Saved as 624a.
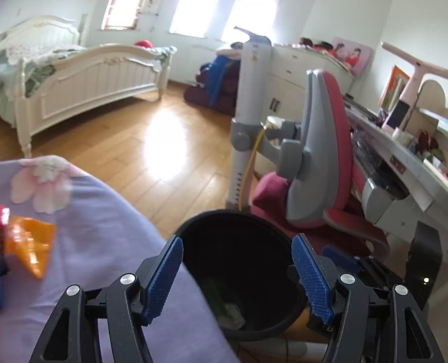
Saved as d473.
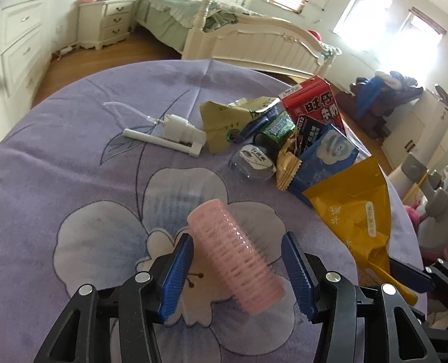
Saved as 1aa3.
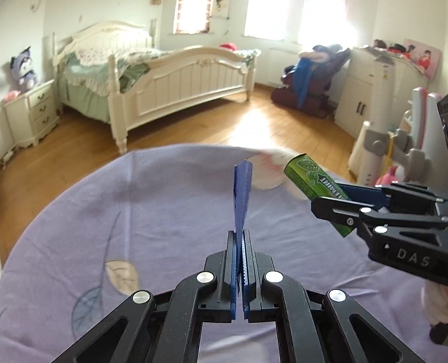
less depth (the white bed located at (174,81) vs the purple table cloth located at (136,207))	the purple table cloth
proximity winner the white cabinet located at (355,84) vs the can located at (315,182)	the can
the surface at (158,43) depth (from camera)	9 feet
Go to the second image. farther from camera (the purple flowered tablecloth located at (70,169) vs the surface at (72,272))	the purple flowered tablecloth located at (70,169)
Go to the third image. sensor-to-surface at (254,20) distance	9 feet
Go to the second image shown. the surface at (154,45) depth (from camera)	6 feet
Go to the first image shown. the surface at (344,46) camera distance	5 feet
